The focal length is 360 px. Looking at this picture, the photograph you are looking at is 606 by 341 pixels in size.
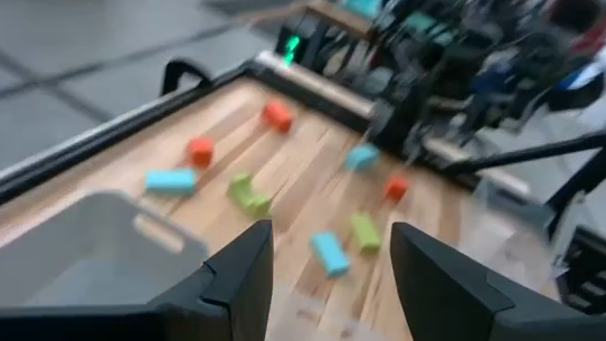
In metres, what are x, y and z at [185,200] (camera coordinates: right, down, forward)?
(-0.158, 0.041, 0.487)

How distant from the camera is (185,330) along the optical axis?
0.04 m

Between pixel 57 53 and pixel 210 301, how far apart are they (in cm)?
273.3

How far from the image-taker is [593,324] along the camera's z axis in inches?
1.56

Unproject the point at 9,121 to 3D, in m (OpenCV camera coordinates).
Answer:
(-1.345, -0.225, 1.673)

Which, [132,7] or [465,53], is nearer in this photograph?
[465,53]

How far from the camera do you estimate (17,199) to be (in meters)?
0.40

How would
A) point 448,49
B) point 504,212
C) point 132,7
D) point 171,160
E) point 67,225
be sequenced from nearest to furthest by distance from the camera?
point 67,225 < point 171,160 < point 448,49 < point 504,212 < point 132,7

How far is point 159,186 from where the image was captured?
47.4 cm

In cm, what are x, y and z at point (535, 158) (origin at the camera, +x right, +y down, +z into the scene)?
(45.5, -2.4, 69.7)

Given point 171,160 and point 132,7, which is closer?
point 171,160

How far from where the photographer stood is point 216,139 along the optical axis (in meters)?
0.62

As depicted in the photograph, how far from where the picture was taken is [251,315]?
75 mm

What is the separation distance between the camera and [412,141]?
784 millimetres

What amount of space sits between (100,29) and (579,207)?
3.04 metres

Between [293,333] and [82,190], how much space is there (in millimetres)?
305

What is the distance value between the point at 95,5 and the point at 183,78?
290.3cm

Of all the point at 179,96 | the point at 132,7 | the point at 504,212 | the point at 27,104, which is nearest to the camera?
the point at 179,96

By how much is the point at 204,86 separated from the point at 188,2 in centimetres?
353.0

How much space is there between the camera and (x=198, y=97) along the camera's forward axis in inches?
27.24

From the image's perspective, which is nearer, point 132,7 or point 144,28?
point 144,28

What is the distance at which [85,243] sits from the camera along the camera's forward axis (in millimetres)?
371

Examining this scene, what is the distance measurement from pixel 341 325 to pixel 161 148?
1.188ft
